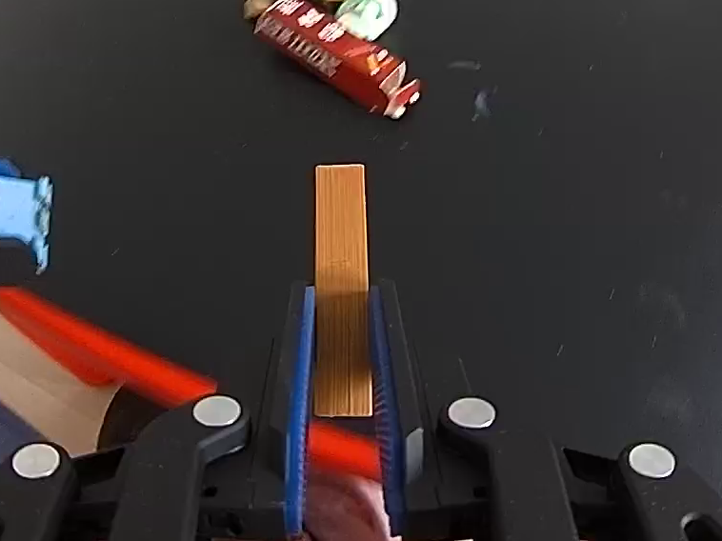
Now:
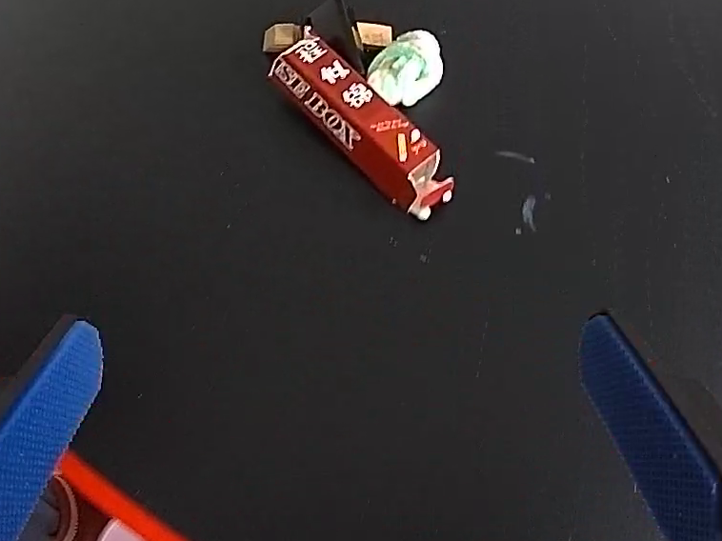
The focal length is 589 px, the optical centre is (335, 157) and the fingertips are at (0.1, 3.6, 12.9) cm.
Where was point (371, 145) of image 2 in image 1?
[347, 68]
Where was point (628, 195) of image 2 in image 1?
[562, 82]
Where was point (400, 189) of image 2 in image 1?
[375, 98]
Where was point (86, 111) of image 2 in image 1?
[98, 87]
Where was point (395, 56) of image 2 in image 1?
[356, 2]
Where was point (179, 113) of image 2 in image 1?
[182, 74]
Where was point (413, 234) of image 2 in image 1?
[392, 131]
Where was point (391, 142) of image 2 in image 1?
[363, 62]
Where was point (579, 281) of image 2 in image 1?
[530, 148]
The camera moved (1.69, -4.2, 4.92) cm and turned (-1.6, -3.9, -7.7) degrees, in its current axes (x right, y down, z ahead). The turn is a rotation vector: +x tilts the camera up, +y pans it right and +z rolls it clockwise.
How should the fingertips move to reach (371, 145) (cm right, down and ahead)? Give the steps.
Same point in image 1: (347, 68)
Lens distortion: small
Without the rotation = (347, 68) rotated by (1.6, 3.9, 7.7) degrees = (400, 56)
Parallax in y = 56 - 145 = -89 px
Pixels from centre = 56 - 157 = -101 px
Depth = (focal length * move down - pixels from centre * move ahead) / parallax = (589 * (-4.2) - (-101) * 4.92) / (-89) = (-2473.8 - (-496.92)) / (-89) = -1976.88 / (-89) = 22.2 cm
Right of the camera = (x - centre x) * depth / focal length = (371 - 335) * 22.2 / 589 = 1.4 cm
Down from the camera = (y - centre y) * depth / focal length = (145 - 157) * 22.2 / 589 = -0.5 cm
Offset = (right, down, depth) - fingertips = (1.4, -0.5, 22.2) - (0.1, 3.6, 12.9) = (1.3, -4.1, 9.3) cm
Between the fingers? no
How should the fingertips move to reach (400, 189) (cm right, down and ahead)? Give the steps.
Same point in image 1: (375, 98)
Lens distortion: small
Without the rotation = (375, 98) rotated by (1.6, 3.9, 7.7) degrees = (424, 90)
Parallax in y = 90 - 189 = -99 px
Pixels from centre = 90 - 157 = -67 px
Depth = (focal length * move down - pixels from centre * move ahead) / parallax = (589 * (-4.2) - (-67) * 4.92) / (-99) = (-2473.8 - (-329.64)) / (-99) = -2144.16 / (-99) = 21.7 cm
Right of the camera = (x - centre x) * depth / focal length = (400 - 335) * 21.7 / 589 = 2.4 cm
Down from the camera = (y - centre y) * depth / focal length = (189 - 157) * 21.7 / 589 = 1.2 cm
Offset = (right, down, depth) - fingertips = (2.4, 1.2, 21.7) - (0.1, 3.6, 12.9) = (2.3, -2.4, 8.8) cm
Between the fingers? no
